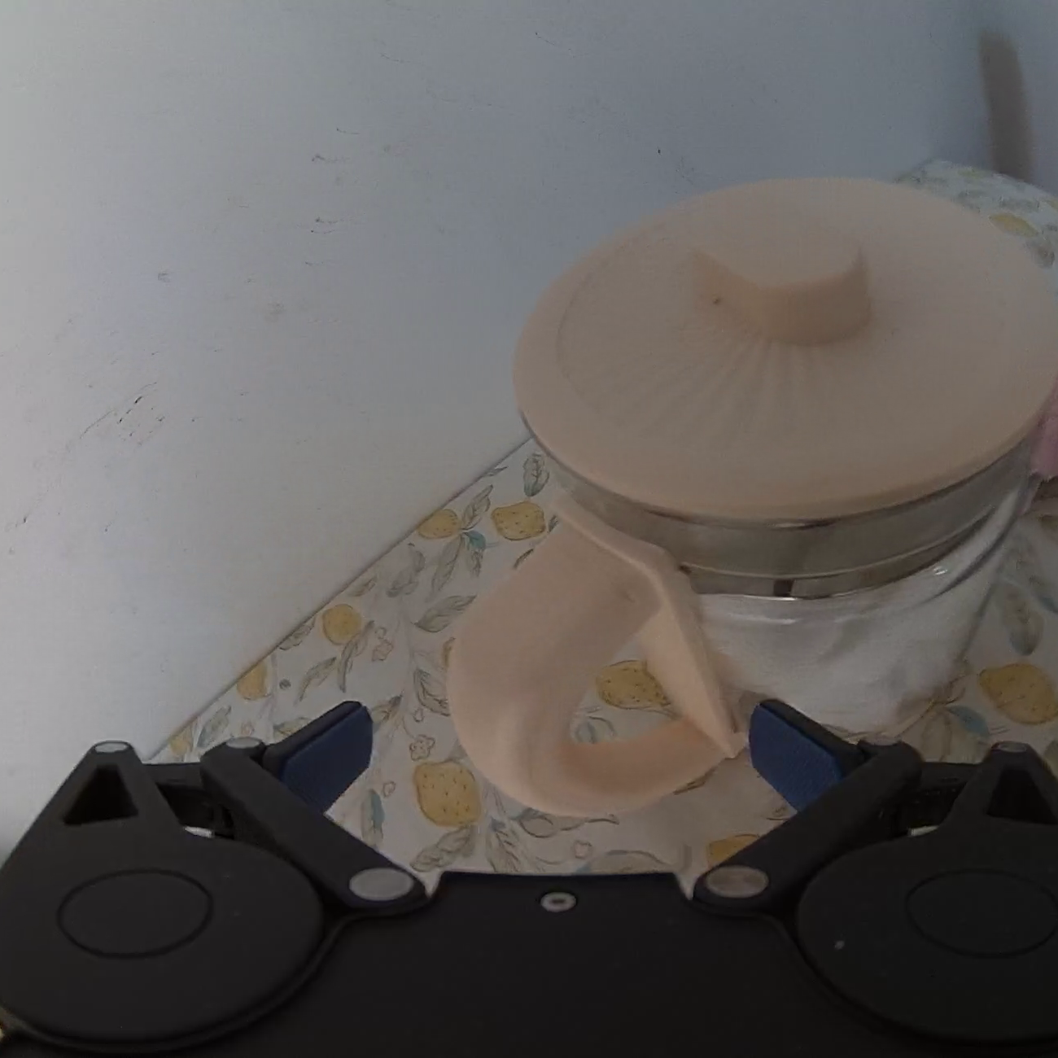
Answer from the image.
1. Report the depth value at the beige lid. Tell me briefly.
125 millimeters from the camera.
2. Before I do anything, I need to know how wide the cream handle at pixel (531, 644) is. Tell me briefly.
It measures about 66 millimeters.
